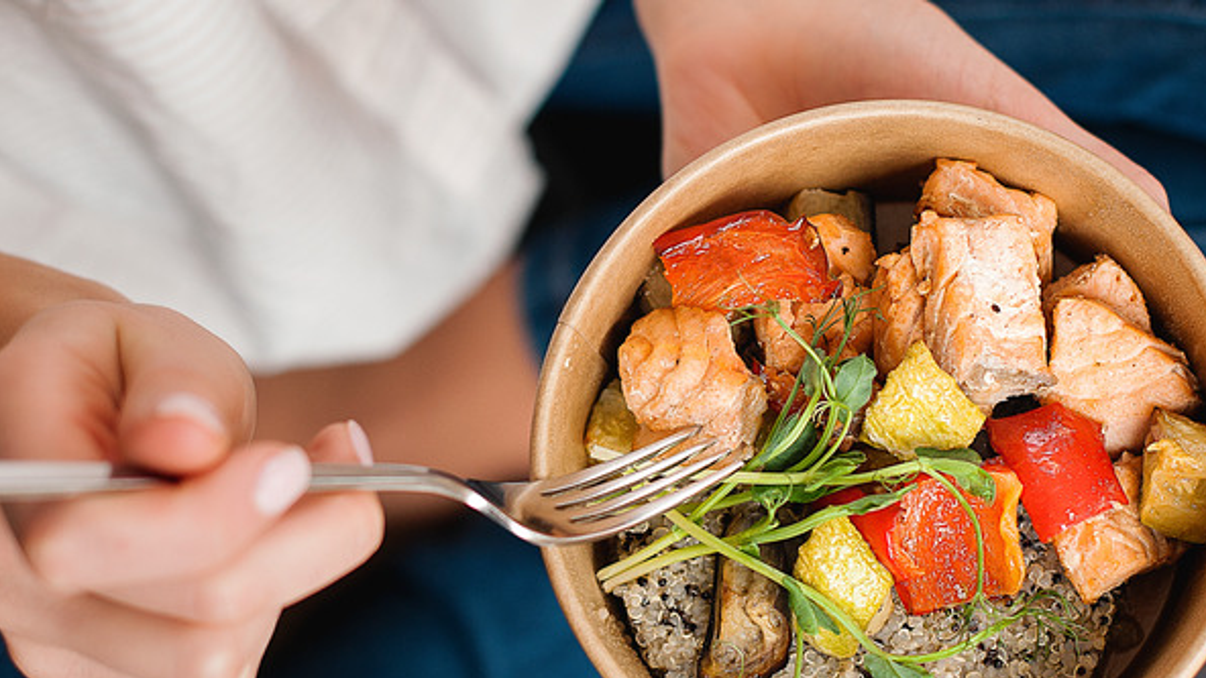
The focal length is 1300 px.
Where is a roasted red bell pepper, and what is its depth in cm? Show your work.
Location: (946, 542)
Edge pixels: (868, 542), (1021, 542)
Size in pixels = 1021 − 868 = 153 px
Actual size ≈ 3.2 cm
Depth = focal length × actual size ÷ size in pixels = 1300 × 3.2 ÷ 153 = 27.2 cm
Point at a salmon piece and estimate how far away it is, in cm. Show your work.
Location: (982, 304)
Edge pixels: (956, 218), (1009, 396)
Size in pixels = √((1009 − 956)² + (396 − 218)²) = 186 px
Actual size ≈ 3.9 cm
Depth = focal length × actual size ÷ size in pixels = 1300 × 3.9 ÷ 186 = 27.3 cm
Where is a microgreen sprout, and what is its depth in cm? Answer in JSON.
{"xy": [821, 475], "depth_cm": 27.1}
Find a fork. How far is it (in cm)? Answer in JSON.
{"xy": [500, 501], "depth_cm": 26.7}
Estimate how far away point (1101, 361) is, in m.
0.28
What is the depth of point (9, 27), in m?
0.35
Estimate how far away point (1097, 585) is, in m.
0.28
